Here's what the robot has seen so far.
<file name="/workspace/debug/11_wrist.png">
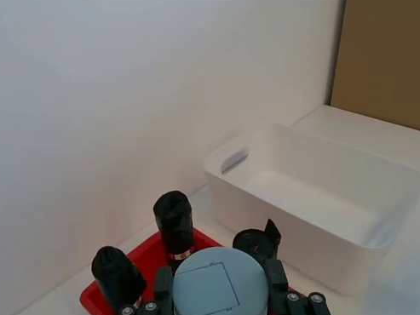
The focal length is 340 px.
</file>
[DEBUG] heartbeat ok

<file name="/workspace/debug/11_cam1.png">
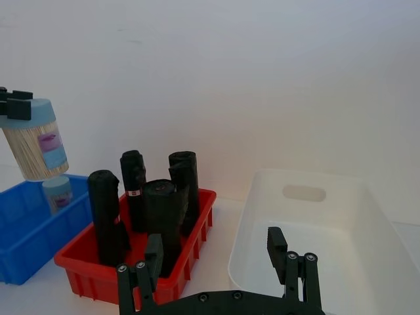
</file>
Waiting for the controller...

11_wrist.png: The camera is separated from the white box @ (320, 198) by 62 cm.
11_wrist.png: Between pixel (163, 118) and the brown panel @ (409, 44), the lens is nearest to pixel (163, 118).
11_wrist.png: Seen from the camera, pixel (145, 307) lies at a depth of 16 cm.
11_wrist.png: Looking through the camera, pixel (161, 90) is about 52 cm away.
